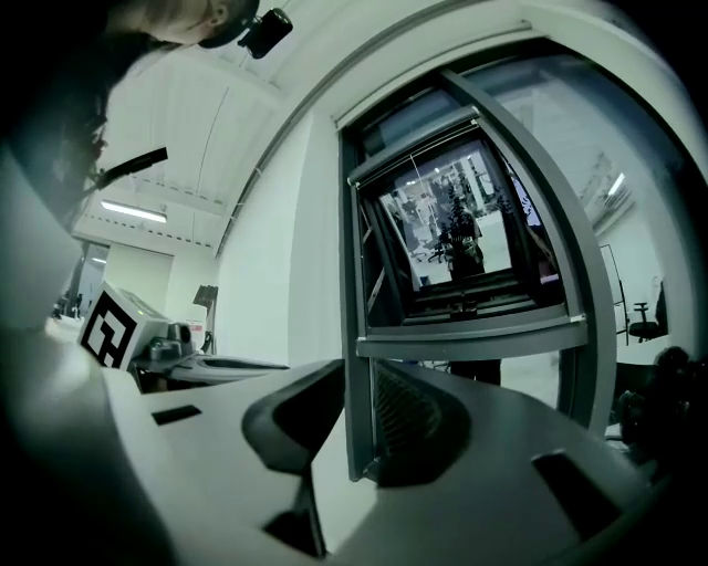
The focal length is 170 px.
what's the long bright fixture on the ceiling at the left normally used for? it's used for lighting up the room.
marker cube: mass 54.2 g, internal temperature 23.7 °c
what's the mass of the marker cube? the marker cube's mass is 54.2 g.
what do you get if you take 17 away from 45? 28
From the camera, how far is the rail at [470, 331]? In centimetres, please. 38.4 centimetres
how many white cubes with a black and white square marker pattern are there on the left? just one
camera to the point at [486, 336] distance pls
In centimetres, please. 35.2 centimetres
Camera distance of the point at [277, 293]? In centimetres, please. 54.7 centimetres
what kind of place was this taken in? it's an indoor room with white walls and a high white ceiling, like a workshop or lab.
